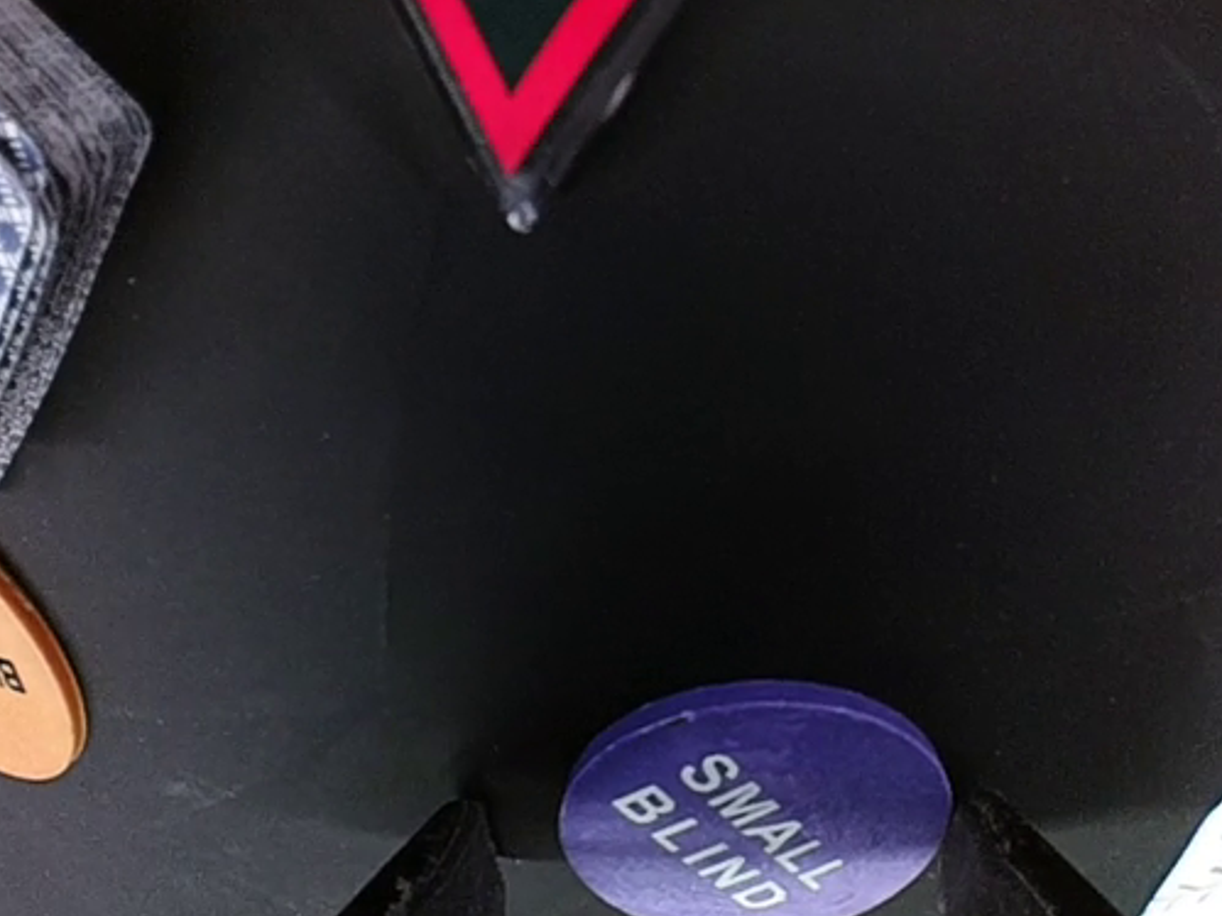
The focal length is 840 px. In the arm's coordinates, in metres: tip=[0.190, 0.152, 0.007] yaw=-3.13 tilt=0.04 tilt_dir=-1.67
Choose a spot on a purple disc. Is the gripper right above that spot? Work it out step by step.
Purple disc: pixel (762, 809)
Where the gripper would land: (721, 841)
Error right in the picture ≈ 0.004 m
Error up in the picture ≈ 0.010 m
Picture right, in the arm's axes = (cos(yaw), sin(yaw)) = (cos(-3.13), sin(-3.13)) = (-1.000, -0.012)
Picture up, in the arm's axes = (-sin(yaw), cos(yaw)) = (0.012, -1.000)
Move = error right × picture right + error up × picture up = 0.004 × (-1.000, -0.012) + 0.010 × (0.012, -1.000) = (-0.004, -0.010) m
New position = tip + move = (0.190, 0.152) + (-0.004, -0.010) = (0.186, 0.142) m
Distance to move = √((-0.004)² + (-0.010)²) = 0.011 m
Lined up (within 0.02 m)? 0.011 < 0.02, so yes
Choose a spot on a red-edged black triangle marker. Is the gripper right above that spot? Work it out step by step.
Red-edged black triangle marker: pixel (539, 20)
Where the gripper would land: (721, 841)
Error right in the picture ≈ -0.011 m
Error up in the picture ≈ 0.089 m
Picture right, in the arm's axes = (cos(yaw), sin(yaw)) = (cos(-3.13), sin(-3.13)) = (-1.000, -0.012)
Picture up, in the arm's axes = (-sin(yaw), cos(yaw)) = (0.012, -1.000)
Move = error right × picture right + error up × picture up = -0.011 × (-1.000, -0.012) + 0.089 × (0.012, -1.000) = (0.012, -0.089) m
New position = tip + move = (0.190, 0.152) + (0.012, -0.089) = (0.202, 0.063) m
Distance to move = √(0.012² + (-0.089)²) = 0.090 m
Lined up (within 0.02 m)? 0.090 ≥ 0.02, so no
